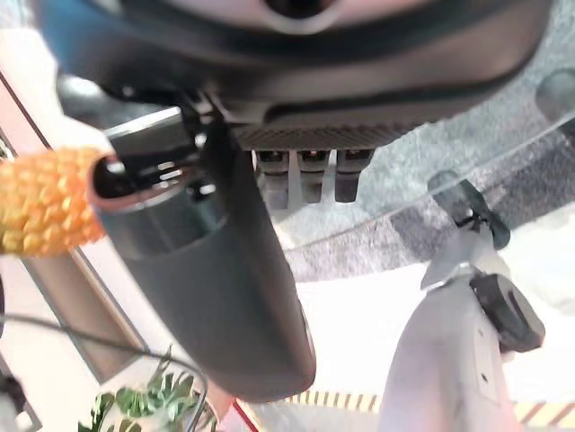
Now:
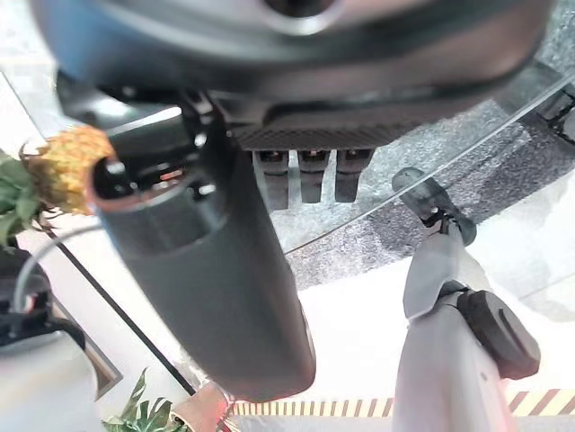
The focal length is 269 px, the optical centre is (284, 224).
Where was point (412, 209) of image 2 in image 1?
[446, 211]
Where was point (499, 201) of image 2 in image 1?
[537, 208]
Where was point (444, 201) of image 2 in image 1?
[480, 205]
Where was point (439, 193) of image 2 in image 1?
[476, 198]
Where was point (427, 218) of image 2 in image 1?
[460, 220]
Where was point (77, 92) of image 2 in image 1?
on the gripper
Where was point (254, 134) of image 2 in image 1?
on the gripper
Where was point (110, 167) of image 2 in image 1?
on the gripper
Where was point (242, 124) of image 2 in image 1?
on the gripper
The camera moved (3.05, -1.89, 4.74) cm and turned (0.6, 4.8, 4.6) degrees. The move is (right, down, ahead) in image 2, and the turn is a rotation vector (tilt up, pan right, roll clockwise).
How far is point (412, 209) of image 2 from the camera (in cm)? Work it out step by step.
Match in image 1: (446, 211)
Lens distortion: small
Without the rotation = (446, 211) rotated by (-0.6, -4.8, -4.6) degrees = (415, 203)
Parallax in y = 203 - 209 = -6 px, too small to triangulate
Depth: about 63.2 cm
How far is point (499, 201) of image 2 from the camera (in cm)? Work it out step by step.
Match in image 1: (537, 208)
Lens distortion: small
Without the rotation = (537, 208) rotated by (-0.6, -4.8, -4.6) degrees = (496, 194)
Parallax in y = 194 - 201 = -7 px, too small to triangulate
Depth: about 59.0 cm
